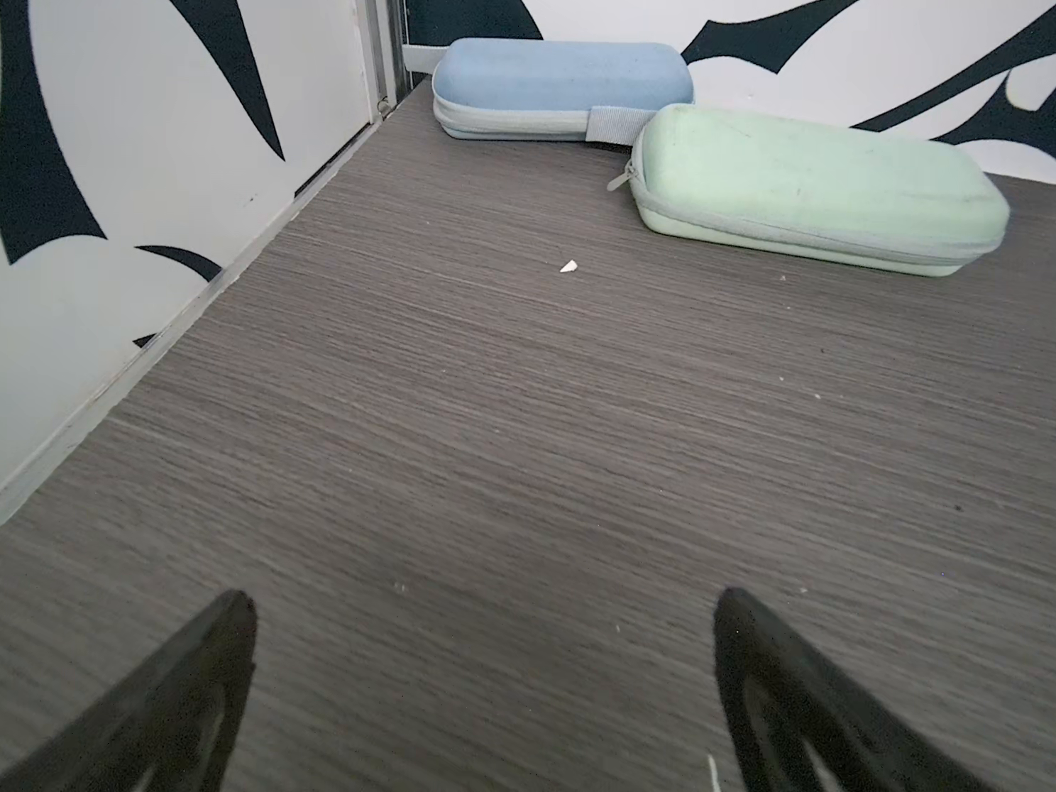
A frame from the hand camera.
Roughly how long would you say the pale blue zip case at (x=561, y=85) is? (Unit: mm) about 173 millimeters
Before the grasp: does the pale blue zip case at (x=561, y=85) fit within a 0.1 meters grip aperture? yes
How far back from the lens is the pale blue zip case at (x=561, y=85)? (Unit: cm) about 30.9 centimeters
